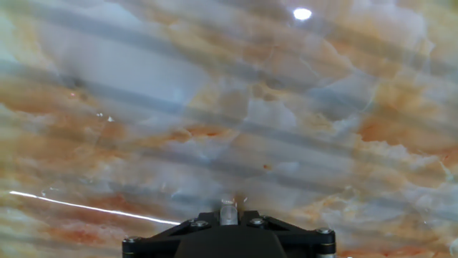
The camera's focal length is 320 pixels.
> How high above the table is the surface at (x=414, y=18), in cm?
0.0
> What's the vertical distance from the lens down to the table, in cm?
19.8
